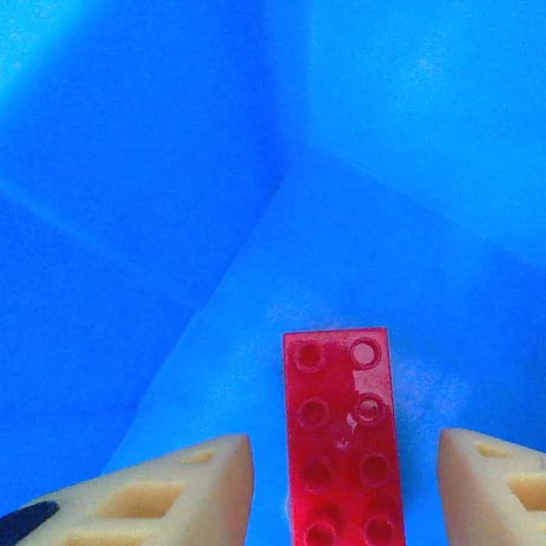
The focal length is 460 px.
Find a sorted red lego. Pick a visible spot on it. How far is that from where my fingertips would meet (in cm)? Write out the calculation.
Where the fingertips would meet: at (346, 454), depth: about 9.3 cm
Sorted red lego: at (341, 439), depth: about 12.7 cm
Ahead = object depth - fingertip depth = 12.7 - 9.3 = 3.4 cm
Right of the fingertips: about -0.1 cm
Down from the fingertips: about 0.9 cm
Total distance = sqrt(ahead^2 + right^2 + down^2) = sqrt(3.4^2 + (-0.1)^2 + 0.9^2) = 3.5 cm
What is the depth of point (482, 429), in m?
0.152
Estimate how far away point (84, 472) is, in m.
0.129
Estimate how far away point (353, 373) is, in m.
0.131
